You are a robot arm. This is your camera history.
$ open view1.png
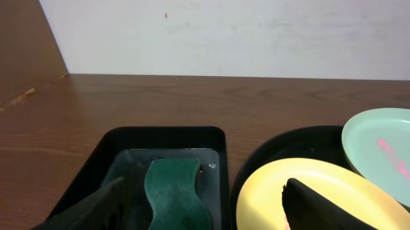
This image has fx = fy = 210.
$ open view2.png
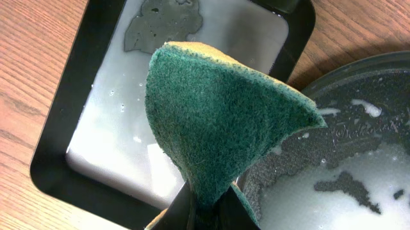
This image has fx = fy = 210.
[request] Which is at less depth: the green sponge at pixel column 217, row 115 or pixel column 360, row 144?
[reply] the green sponge at pixel column 217, row 115
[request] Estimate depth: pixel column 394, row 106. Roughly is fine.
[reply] 0.22 meters
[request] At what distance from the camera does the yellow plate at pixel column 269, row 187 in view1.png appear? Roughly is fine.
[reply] 0.27 meters
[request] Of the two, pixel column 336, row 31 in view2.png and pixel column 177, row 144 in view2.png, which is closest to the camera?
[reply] pixel column 177, row 144 in view2.png
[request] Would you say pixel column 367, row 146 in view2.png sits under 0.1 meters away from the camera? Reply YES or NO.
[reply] NO
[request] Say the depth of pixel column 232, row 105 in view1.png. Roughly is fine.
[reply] 0.46 meters
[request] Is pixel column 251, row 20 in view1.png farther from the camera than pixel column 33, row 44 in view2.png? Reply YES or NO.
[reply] YES
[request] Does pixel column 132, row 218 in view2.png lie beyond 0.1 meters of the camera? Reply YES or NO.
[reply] YES
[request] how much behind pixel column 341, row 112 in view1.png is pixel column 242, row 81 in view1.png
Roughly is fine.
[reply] 0.15 meters
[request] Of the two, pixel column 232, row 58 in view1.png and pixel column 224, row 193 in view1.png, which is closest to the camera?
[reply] pixel column 224, row 193 in view1.png
